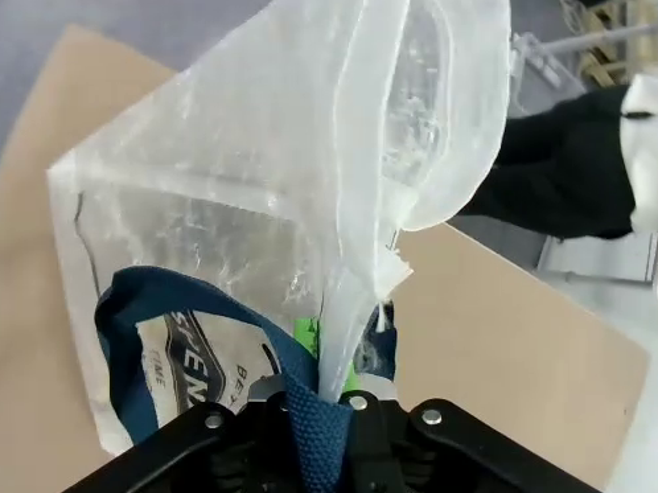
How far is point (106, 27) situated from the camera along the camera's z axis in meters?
1.145

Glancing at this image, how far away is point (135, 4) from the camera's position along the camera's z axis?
117.9cm

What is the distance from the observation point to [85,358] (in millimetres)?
352

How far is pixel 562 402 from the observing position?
26.69 inches

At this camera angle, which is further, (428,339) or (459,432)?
(428,339)

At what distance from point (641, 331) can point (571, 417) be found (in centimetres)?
102.5

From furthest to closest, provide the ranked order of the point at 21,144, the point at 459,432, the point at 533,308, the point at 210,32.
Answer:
the point at 210,32 > the point at 533,308 > the point at 21,144 > the point at 459,432

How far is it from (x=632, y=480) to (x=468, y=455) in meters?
1.622

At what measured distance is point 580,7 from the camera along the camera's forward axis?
2.233m

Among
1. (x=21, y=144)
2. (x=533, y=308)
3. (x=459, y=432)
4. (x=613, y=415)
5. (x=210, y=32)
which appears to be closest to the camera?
(x=459, y=432)

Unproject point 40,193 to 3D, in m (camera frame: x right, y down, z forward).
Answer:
(-0.237, -0.043, 0.343)

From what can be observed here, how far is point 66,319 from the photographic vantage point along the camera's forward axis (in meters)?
0.356

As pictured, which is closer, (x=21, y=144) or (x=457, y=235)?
(x=21, y=144)

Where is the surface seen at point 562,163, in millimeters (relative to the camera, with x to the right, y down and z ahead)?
(488, -173, 912)

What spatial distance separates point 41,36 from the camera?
105.6 centimetres

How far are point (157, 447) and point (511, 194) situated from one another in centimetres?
105.4

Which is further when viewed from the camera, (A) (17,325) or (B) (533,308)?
(B) (533,308)

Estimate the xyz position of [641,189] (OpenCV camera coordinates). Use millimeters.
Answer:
(583, -104, 759)

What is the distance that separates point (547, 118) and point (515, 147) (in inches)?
4.52

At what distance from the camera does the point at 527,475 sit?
84 millimetres

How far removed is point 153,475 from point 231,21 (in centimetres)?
145.5

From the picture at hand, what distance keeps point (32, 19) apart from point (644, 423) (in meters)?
2.222

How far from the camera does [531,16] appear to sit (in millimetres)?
2024
